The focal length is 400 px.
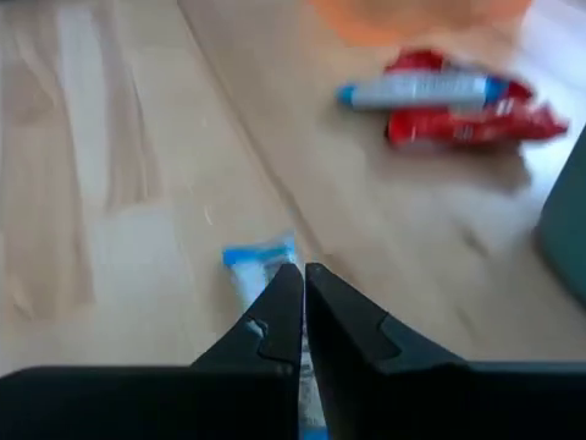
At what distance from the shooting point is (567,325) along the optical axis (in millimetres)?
170

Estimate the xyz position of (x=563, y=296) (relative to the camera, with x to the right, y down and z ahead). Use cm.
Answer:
(11.7, 3.3, 17.7)

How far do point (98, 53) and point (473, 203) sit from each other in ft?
0.904

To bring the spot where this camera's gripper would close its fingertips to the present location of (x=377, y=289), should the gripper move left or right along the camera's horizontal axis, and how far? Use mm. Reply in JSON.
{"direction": "right", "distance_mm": 32}

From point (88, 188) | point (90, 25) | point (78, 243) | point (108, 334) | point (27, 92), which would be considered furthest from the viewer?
point (90, 25)

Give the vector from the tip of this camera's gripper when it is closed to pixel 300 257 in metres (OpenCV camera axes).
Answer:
(-0.001, 0.000, 0.076)

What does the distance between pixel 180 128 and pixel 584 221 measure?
0.672 feet

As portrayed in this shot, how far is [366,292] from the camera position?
176 millimetres

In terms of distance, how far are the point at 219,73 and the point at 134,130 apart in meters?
0.074

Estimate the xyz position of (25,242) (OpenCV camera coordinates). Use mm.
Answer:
(-131, 11, 186)

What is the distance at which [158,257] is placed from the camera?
18.4 cm

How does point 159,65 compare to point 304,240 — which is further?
point 159,65

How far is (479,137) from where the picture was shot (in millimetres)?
216

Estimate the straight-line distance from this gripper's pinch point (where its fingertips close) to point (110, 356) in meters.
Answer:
0.098

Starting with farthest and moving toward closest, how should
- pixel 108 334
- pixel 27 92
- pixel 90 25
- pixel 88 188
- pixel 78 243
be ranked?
pixel 90 25, pixel 27 92, pixel 88 188, pixel 78 243, pixel 108 334

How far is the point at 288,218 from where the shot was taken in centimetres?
19.9

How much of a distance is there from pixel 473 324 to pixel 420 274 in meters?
0.029

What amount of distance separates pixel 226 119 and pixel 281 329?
195 millimetres

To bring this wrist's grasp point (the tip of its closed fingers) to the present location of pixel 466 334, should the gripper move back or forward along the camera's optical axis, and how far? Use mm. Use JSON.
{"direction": "forward", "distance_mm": 57}

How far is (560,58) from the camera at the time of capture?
290mm

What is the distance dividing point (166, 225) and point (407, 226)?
119mm

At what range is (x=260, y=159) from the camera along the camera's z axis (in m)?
0.224

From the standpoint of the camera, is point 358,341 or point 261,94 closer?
point 358,341

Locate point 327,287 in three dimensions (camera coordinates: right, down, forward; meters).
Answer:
(0.008, 0.015, 0.092)

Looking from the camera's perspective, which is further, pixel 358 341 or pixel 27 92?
pixel 27 92

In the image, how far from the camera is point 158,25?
0.310 metres

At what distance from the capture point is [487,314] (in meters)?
0.172
